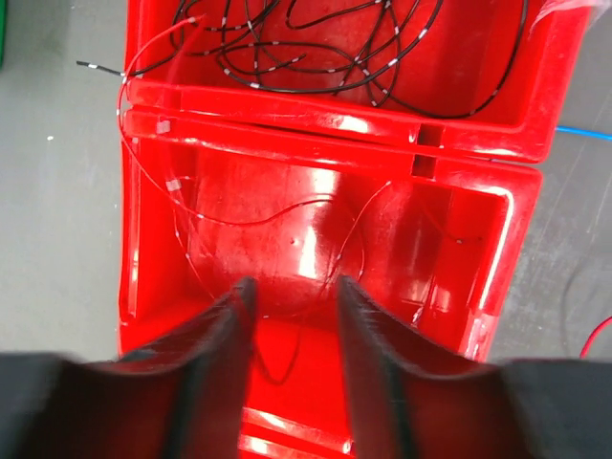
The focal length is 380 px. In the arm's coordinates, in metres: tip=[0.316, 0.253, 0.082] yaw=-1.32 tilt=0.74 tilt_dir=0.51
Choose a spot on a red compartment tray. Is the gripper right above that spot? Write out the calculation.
Red compartment tray: at (436, 241)
Going straight down, the gripper lands at: (324, 250)
Gap right in the image: about 0.059 m
Gap up in the image: about 0.009 m
Image right, in the arm's axes = (cos(yaw), sin(yaw)) = (cos(-1.32), sin(-1.32)) = (0.248, -0.969)
Image up, in the arm's axes = (-sin(yaw), cos(yaw)) = (0.969, 0.248)
Move = gap right * image right + gap up * image up = 0.059 * (0.248, -0.969) + 0.009 * (0.969, 0.248) = (0.023, -0.055) m
Target = tip + move = (0.316, 0.253) + (0.023, -0.055) = (0.339, 0.198) m
Distance to move = sqrt(0.023^2 + (-0.055)^2) = 0.060 m
Lined up (within 0.02 m)? 0.060 >= 0.02, so no
